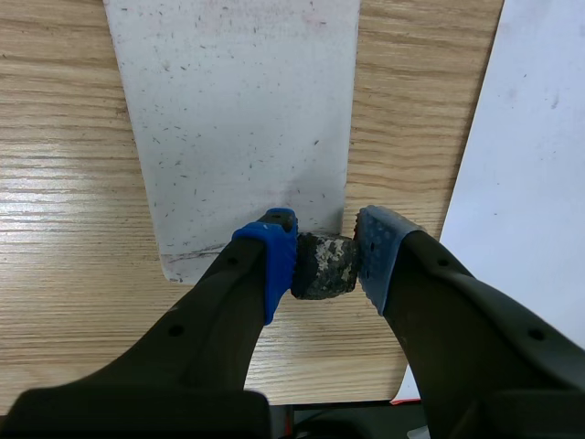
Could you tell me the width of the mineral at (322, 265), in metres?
about 0.02 metres
